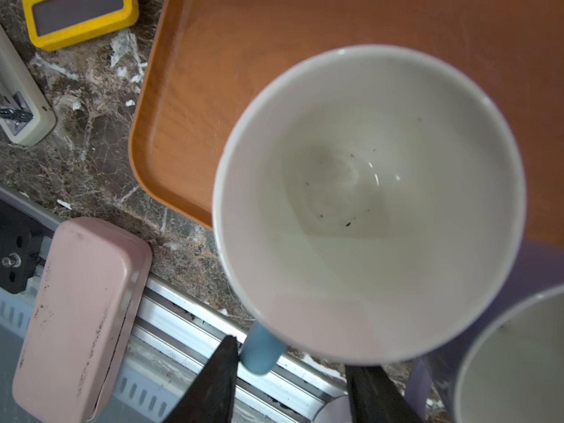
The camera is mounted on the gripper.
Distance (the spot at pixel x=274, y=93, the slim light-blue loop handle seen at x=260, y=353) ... 0.082 meters
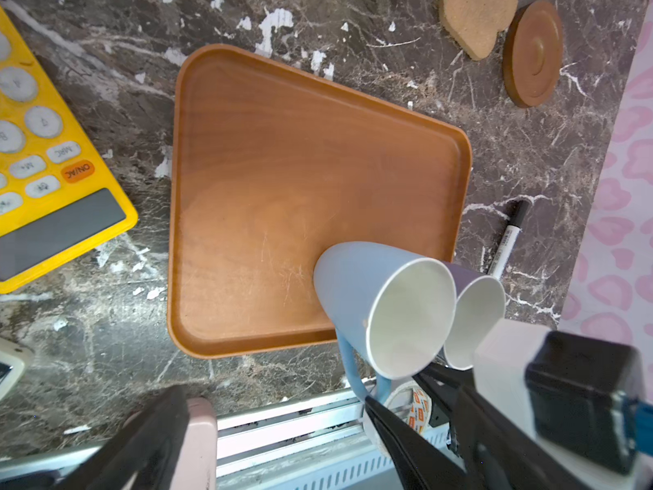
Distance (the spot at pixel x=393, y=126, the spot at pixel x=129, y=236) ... 0.248 meters
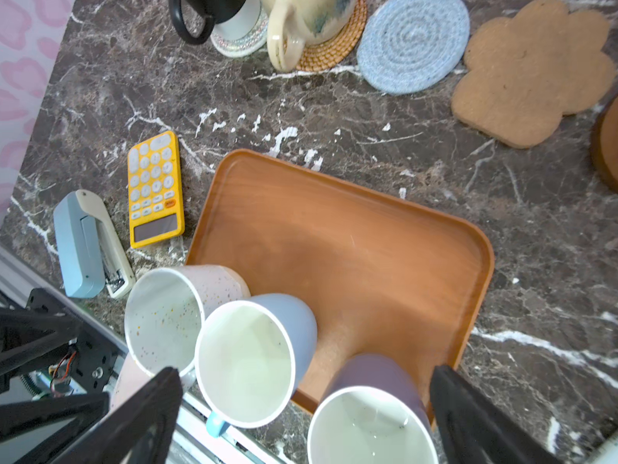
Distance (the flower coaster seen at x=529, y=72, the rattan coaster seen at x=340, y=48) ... 0.183 meters
